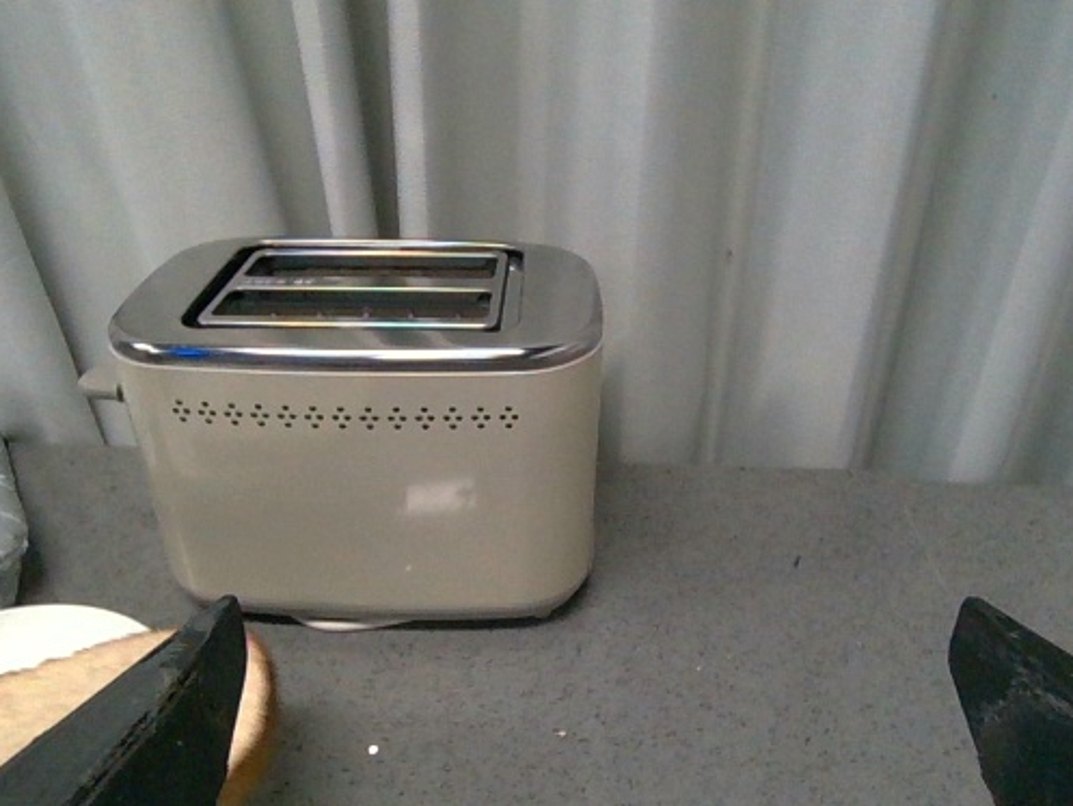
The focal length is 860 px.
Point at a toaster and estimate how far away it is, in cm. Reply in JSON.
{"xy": [368, 415], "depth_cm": 41.2}
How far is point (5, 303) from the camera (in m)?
0.61
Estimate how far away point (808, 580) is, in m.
0.53
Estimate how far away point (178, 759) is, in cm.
8.2
